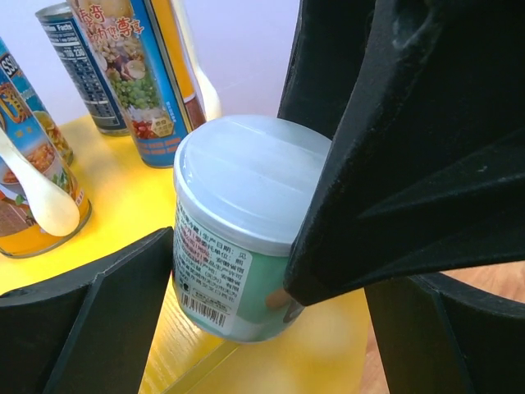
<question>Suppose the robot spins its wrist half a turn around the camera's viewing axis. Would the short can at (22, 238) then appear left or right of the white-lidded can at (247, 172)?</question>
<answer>right</answer>
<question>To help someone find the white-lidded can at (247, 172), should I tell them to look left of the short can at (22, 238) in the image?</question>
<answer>no</answer>
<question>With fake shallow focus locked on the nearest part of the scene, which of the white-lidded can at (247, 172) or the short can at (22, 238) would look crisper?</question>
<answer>the white-lidded can</answer>
